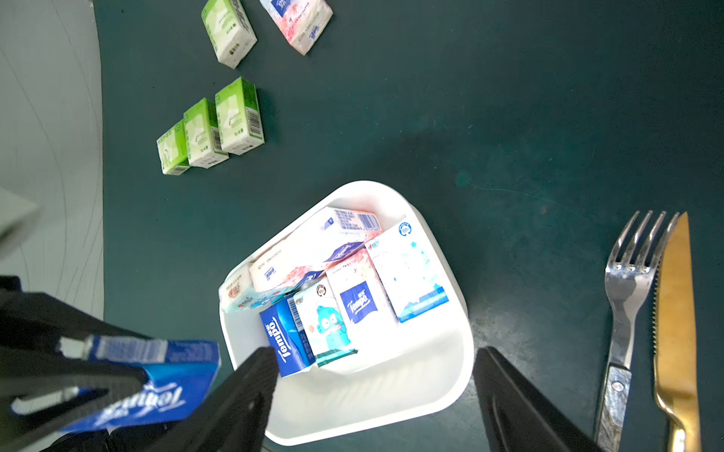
Relative to the camera, point (x=399, y=287) sits at a depth of 21.9 centimeters.
Point (x=292, y=86) and point (x=90, y=61) are 58.2 centimeters apart.
The extra depth of point (x=63, y=121) over point (x=292, y=86) is 20.5 centimeters.
Along the camera's viewing axis, point (x=147, y=134) is 46.7 centimeters out.
Given point (x=311, y=180) and point (x=90, y=61), the farther one from the lens is point (x=90, y=61).
The estimated depth of point (x=421, y=376) from the camera is 21.6 centimeters.
The direct distance between point (x=399, y=287) and point (x=311, y=180) works out to 15.8 centimeters.
The straight-line distance between point (x=147, y=134) and point (x=63, y=121) is 23.0 centimeters.
